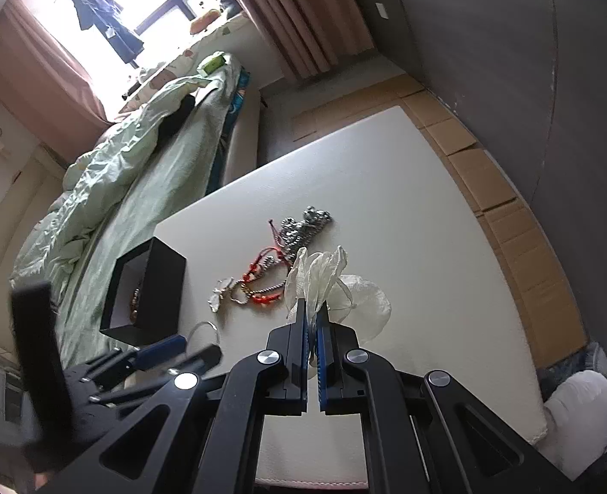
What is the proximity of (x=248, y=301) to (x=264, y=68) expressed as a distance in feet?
5.599

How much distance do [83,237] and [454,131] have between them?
1397mm

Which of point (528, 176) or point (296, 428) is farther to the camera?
point (528, 176)

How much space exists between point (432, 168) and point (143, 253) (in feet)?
1.182

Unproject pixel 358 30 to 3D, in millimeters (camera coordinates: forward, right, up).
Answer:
(1159, 323, 1289)

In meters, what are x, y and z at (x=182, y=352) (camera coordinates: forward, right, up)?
(0.215, -0.114, -0.099)

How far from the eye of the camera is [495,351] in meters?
0.126

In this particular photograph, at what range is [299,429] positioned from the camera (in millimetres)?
162

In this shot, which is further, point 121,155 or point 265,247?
point 121,155

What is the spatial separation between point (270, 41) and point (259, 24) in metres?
0.138

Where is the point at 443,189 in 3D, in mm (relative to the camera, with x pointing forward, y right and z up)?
(202, 121, 49)

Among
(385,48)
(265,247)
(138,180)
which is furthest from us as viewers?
(385,48)

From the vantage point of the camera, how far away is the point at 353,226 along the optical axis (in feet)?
0.768

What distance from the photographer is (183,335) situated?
0.269 metres

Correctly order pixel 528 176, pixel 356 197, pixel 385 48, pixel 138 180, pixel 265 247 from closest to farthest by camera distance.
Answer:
pixel 356 197 < pixel 265 247 < pixel 528 176 < pixel 138 180 < pixel 385 48

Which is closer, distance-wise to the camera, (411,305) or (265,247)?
(411,305)

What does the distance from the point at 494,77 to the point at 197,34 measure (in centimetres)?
218.6

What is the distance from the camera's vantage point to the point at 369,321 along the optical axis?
133mm

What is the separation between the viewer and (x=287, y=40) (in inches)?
46.57

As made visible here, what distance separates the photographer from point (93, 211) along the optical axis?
0.674 m

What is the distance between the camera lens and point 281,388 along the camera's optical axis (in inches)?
2.84

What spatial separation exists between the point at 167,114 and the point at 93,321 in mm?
651

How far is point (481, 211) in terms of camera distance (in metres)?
0.599
